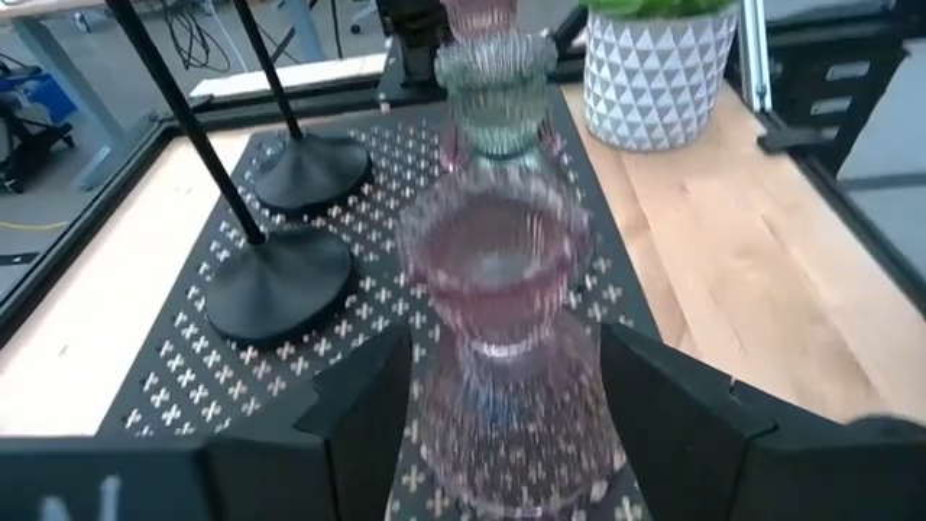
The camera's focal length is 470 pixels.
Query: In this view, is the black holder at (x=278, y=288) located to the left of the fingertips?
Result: Yes.
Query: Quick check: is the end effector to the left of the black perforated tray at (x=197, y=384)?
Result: No.
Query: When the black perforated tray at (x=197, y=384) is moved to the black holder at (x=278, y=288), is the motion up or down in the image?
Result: up
